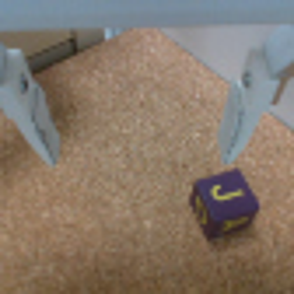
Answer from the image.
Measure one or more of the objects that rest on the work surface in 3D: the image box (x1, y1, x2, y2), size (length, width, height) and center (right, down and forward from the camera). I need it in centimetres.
1. purple letter cube: [189, 168, 259, 238], [3.6, 3.6, 3.5], [5.5, 4.4, 27.1] cm

